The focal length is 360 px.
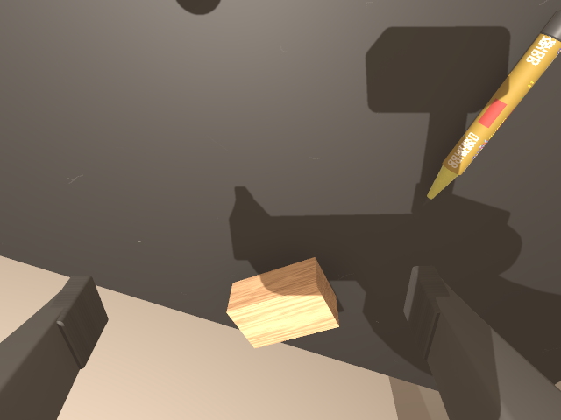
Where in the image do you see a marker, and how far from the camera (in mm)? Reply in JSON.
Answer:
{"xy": [500, 104], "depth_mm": 227}

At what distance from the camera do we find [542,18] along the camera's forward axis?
21.2 cm

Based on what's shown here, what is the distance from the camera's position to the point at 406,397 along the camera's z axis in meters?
1.551

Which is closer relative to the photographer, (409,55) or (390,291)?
(409,55)

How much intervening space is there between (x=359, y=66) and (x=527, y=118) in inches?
4.74

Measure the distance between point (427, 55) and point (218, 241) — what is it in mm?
210

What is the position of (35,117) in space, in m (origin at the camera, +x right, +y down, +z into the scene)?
(-0.175, -0.066, 0.259)

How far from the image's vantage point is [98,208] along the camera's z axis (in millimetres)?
301

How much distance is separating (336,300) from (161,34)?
0.847 feet

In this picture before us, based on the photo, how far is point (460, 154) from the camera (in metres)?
0.247

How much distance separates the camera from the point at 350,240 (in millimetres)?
308

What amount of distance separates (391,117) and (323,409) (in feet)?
1.721

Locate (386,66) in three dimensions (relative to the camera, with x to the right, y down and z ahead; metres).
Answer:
(0.067, -0.091, 0.230)

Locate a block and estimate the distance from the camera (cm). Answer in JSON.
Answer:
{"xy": [283, 304], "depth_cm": 30.3}

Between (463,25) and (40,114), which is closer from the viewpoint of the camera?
(463,25)

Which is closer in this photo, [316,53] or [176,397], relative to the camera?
[316,53]

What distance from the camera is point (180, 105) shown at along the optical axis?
0.250 m

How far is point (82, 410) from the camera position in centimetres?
46.0

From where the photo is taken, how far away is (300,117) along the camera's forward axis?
0.251 m
